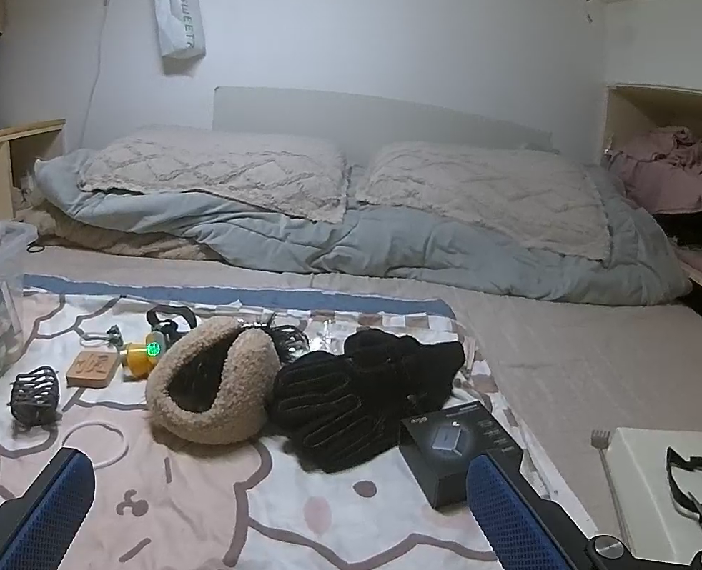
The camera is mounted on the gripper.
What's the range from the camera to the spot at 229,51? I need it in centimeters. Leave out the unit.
123.0
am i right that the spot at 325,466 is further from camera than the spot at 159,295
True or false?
false
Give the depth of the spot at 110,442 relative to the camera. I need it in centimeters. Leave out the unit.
40.4
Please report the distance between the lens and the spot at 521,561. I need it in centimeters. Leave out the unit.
7.5
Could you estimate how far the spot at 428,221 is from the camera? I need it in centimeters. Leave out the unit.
101.0
